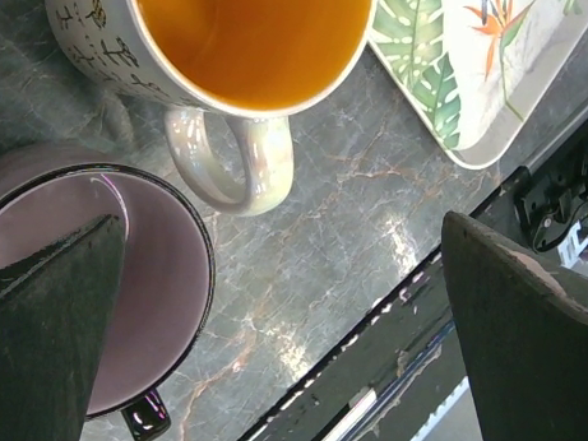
Pushing the handle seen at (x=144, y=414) over toward the lilac mug: right or left, camera view?
(1) right
(2) left
2
Would taping a card over the right half of the image leave the lilac mug mostly uncovered?
(1) no
(2) yes
2
Ranking the objects by how close they appear to the image's bottom edge, closest first, does the lilac mug rank above the handle?
(1) no
(2) yes
1
Would it be wrong to say the handle is in the right half of the picture?
(1) no
(2) yes
2
